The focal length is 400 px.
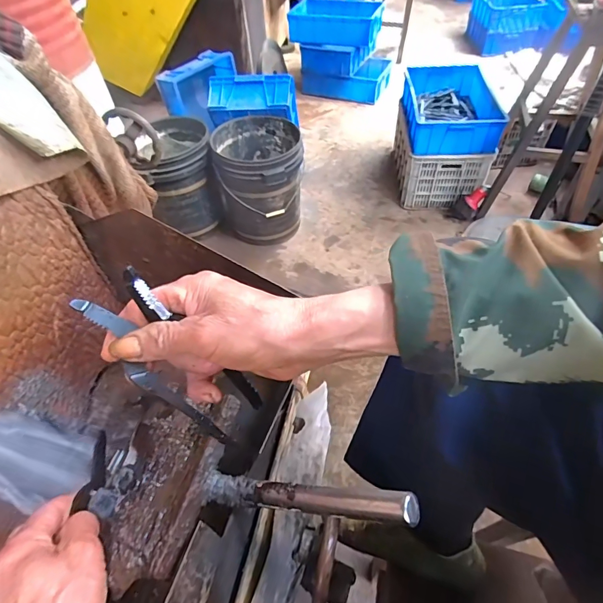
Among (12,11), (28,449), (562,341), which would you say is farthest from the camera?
(12,11)

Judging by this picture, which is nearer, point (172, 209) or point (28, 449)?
point (28, 449)

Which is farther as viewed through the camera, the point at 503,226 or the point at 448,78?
the point at 448,78

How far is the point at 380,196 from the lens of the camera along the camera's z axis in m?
2.10

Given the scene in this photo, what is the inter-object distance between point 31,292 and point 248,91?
61.88 inches

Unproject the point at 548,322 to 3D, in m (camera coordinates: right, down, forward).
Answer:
(0.153, 0.013, 0.248)

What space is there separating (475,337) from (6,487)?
445 millimetres

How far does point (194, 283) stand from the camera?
26.9 centimetres

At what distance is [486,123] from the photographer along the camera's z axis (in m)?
1.64

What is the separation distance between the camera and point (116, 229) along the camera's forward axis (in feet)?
1.53

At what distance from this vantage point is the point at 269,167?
1.52 metres

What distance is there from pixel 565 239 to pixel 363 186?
2.00 m

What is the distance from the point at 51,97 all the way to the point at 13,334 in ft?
0.88

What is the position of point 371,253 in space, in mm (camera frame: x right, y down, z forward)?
(309, -212, 1788)

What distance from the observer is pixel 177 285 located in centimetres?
27.3

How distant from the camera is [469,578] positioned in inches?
22.17

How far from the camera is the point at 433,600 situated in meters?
0.59

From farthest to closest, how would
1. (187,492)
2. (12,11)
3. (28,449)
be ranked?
(12,11) → (28,449) → (187,492)

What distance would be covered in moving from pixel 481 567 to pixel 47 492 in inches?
22.30

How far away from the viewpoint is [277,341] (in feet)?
0.82

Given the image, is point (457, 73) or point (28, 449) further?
point (457, 73)

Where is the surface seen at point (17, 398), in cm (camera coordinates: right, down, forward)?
(-28.5, 9.7, 40.4)

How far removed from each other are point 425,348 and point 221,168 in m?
1.48
